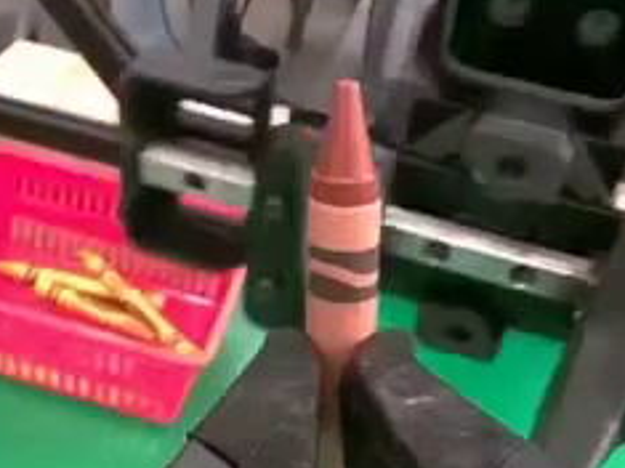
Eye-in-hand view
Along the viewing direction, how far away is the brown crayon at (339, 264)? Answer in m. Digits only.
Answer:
0.098
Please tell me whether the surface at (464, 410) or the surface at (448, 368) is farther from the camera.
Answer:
surface at (448, 368)
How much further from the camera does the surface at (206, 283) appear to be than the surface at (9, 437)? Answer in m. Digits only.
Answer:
0.082
